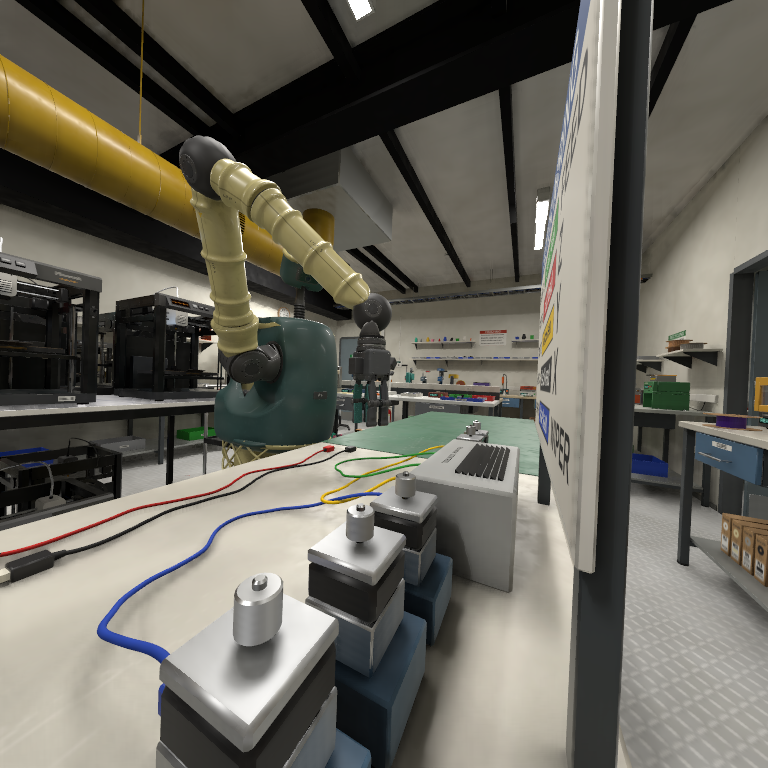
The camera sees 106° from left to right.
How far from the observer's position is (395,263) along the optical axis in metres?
5.14

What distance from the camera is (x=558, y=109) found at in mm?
2176

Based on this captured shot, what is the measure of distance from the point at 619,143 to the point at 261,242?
252.1cm

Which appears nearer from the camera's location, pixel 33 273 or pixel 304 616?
pixel 304 616

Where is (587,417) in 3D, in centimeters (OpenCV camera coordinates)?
(7.2, 1.2, 10.2)

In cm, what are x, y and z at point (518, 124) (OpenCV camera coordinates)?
(107.9, -208.1, 231.4)

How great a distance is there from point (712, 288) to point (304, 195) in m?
3.91

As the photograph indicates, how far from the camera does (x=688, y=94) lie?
203.1 cm

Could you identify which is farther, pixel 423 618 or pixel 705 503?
pixel 705 503

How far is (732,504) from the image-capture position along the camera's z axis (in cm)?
241.8

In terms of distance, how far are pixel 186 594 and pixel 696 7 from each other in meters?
2.65

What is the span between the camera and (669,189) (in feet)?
9.82

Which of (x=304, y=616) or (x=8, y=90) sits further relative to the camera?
(x=8, y=90)

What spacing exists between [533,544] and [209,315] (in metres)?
1.54

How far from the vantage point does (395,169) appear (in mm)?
2857

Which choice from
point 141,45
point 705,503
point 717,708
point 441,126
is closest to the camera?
point 717,708

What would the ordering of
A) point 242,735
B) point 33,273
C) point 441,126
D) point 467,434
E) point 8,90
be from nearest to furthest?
point 242,735 → point 467,434 → point 33,273 → point 8,90 → point 441,126

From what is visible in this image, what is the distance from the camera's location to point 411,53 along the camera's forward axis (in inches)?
69.50

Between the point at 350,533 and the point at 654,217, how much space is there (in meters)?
5.12

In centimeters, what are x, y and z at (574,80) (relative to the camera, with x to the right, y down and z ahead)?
(10.6, -16.8, 16.0)

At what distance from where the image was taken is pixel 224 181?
0.59m

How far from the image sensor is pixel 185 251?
3.63 metres

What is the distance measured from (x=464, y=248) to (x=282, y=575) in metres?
4.97
